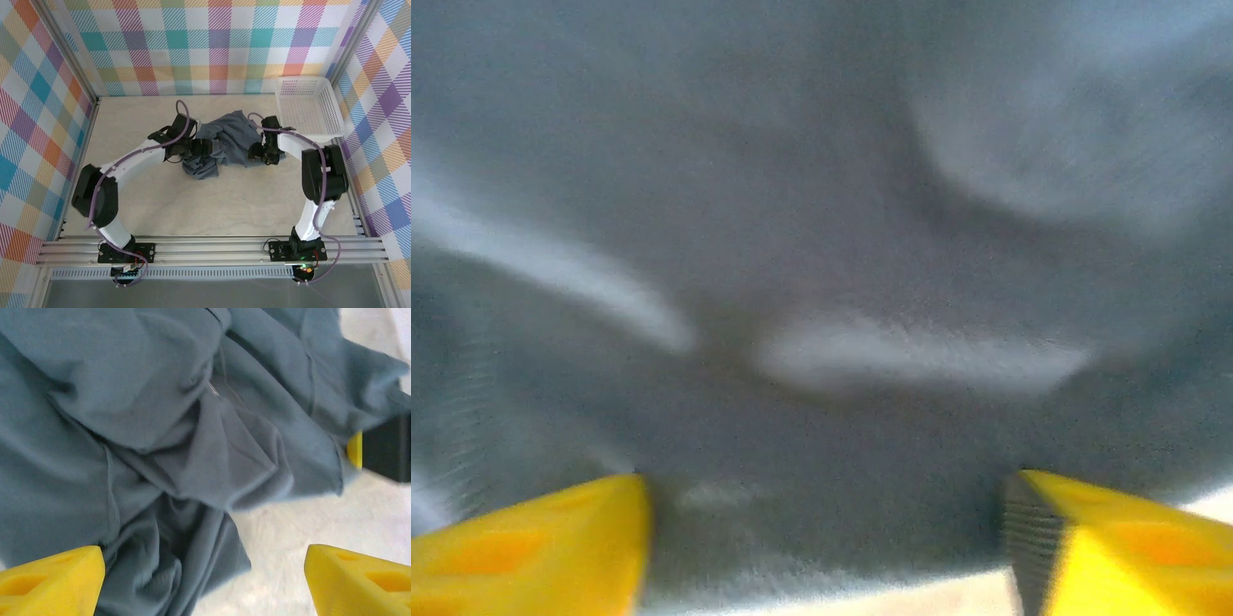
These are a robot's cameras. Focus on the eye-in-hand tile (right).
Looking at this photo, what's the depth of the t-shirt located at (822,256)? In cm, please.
9.4 cm from the camera.

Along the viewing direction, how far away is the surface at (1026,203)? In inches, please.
Around 3.4 in.

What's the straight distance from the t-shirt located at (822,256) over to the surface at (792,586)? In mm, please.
Close to 61 mm.

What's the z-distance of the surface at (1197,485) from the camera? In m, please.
Approximately 0.088 m.

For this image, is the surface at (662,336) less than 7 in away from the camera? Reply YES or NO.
YES

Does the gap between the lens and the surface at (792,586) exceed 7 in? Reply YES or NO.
NO

